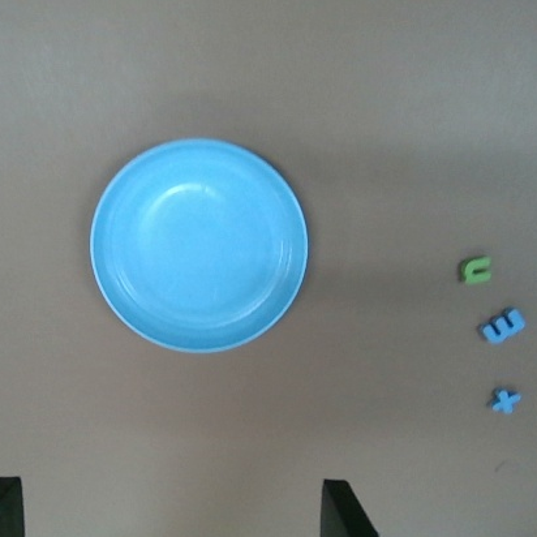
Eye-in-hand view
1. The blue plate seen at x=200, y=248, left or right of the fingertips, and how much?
The lateral shift required before the jaws line up with the blue plate is 0.6 cm right.
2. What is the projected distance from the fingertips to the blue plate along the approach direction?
The remaining forward travel before the fingers are even with the blue plate is 33.0 cm.
